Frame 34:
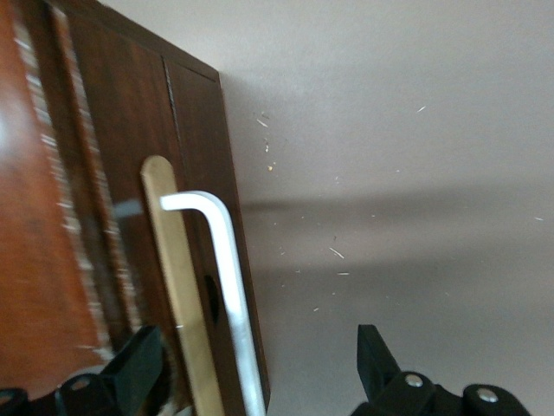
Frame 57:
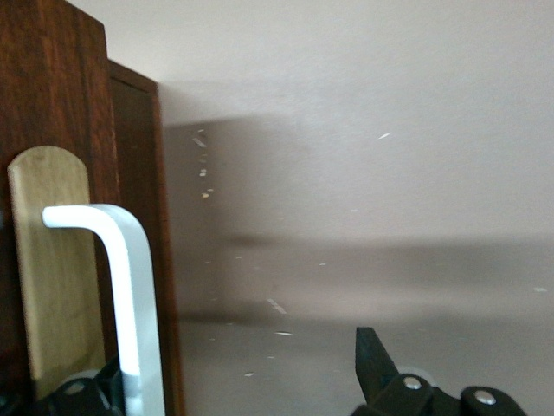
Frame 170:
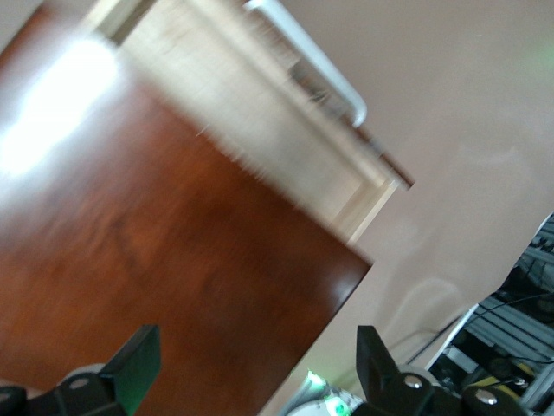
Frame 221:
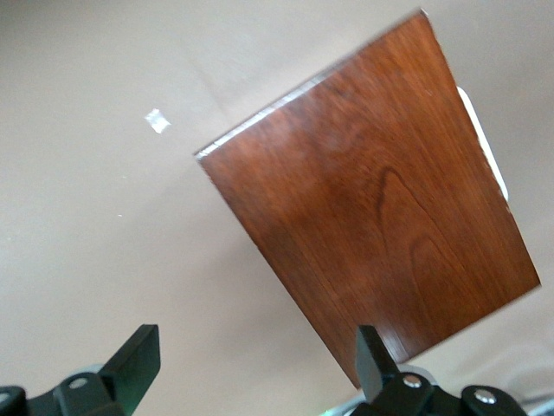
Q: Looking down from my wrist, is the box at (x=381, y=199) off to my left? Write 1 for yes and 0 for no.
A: 0
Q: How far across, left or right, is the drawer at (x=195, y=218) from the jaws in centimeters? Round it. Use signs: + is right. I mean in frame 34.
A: -4
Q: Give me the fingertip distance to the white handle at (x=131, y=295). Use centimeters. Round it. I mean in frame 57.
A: 8
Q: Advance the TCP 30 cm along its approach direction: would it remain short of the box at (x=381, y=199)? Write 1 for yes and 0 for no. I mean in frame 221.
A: 0
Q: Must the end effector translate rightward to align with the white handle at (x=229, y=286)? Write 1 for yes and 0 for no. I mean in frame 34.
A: 0
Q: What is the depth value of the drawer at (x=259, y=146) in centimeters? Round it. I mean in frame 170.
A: 38
